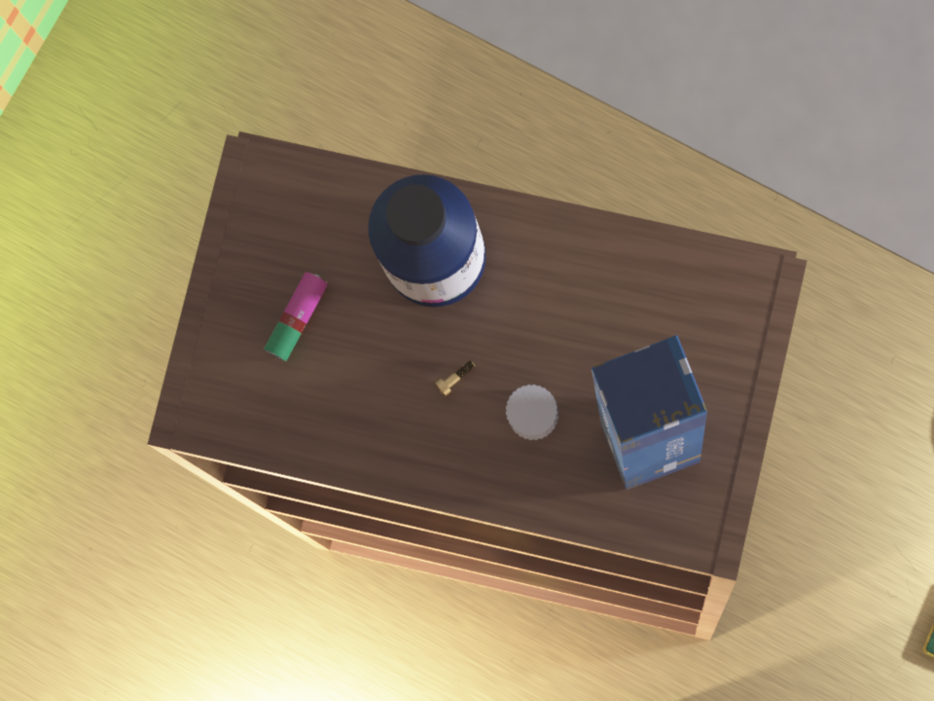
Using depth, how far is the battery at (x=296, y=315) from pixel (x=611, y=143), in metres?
Approx. 0.79 m.
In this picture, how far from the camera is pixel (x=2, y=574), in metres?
Approx. 2.12 m.
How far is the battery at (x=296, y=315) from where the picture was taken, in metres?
Approx. 1.40 m.
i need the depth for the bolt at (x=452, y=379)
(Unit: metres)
Approx. 1.39 m.
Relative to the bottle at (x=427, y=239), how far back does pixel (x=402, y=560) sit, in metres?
Approx. 0.79 m.
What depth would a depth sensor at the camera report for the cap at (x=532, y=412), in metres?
Approx. 1.37 m.
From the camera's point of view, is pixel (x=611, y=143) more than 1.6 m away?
Yes.
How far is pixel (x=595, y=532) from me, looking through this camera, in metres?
Approx. 1.38 m.
